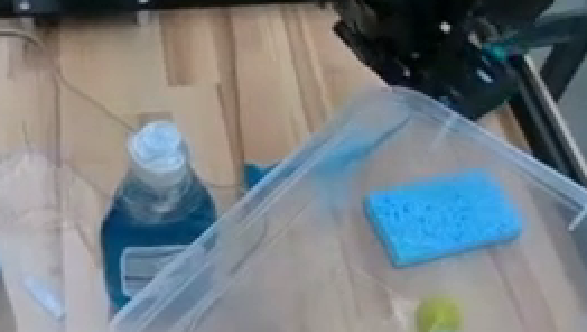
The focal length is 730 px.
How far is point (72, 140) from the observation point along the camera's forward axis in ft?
1.914

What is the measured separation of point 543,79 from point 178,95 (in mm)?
351

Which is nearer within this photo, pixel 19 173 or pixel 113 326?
pixel 113 326

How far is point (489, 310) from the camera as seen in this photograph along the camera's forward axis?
1.773ft

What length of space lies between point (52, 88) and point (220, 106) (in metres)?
0.146

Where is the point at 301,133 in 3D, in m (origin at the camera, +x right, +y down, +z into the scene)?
(0.004, -0.026, 0.624)

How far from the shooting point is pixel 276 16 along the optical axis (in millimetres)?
715

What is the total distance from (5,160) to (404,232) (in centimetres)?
31.5

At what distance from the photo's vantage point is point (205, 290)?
1.239 ft

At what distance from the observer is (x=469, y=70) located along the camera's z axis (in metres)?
0.491

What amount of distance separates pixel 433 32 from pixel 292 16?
258mm

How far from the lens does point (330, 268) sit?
543 millimetres

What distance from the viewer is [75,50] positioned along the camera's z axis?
2.133ft

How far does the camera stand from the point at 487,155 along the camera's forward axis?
44.0 centimetres

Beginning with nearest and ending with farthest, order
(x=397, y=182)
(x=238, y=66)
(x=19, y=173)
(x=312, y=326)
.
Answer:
(x=312, y=326)
(x=19, y=173)
(x=397, y=182)
(x=238, y=66)

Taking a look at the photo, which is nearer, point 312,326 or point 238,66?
point 312,326

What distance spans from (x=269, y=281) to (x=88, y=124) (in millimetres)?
206

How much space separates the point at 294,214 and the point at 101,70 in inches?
11.42

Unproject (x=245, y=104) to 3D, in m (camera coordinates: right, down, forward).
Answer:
(-0.044, -0.052, 0.637)

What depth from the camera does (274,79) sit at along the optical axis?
66.0 cm

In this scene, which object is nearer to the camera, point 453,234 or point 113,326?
point 113,326

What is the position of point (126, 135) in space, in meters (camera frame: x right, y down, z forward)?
(-0.139, -0.025, 0.595)

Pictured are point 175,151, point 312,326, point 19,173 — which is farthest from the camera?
point 19,173
